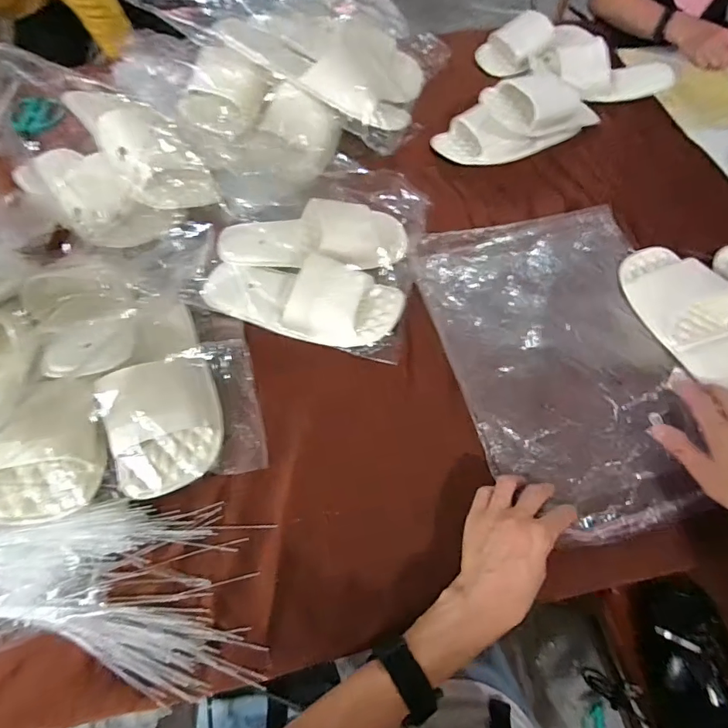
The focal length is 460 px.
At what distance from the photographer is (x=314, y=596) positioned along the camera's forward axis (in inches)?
15.57

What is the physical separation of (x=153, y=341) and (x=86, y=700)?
325mm

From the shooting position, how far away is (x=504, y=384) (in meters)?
0.49

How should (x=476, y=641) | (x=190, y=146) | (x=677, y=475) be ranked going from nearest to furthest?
(x=476, y=641) → (x=677, y=475) → (x=190, y=146)

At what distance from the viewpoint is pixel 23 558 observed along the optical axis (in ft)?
1.32

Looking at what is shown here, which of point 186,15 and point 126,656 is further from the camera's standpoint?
point 186,15

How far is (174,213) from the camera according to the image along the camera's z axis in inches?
22.72

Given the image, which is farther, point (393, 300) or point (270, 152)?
point (270, 152)

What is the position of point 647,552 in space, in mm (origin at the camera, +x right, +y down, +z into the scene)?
(280, 186, 428)

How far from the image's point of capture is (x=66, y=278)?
1.722ft

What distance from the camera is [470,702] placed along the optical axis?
1.685 feet

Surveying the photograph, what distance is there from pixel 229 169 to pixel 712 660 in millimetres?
948

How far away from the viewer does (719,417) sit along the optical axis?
1.361ft

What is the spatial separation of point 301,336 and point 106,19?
113.1 centimetres

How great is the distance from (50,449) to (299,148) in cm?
47.2

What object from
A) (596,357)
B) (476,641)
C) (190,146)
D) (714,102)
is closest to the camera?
(476,641)

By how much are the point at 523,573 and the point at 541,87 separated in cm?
65.4

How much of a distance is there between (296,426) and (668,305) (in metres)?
0.46

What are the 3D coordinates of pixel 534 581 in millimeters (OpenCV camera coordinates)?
(134, 170, 344)

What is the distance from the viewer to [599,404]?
0.47 metres

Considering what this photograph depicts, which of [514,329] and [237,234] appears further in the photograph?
[237,234]

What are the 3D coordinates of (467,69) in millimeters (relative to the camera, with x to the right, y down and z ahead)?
(198, -553, 871)

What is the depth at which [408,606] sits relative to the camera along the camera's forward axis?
378mm
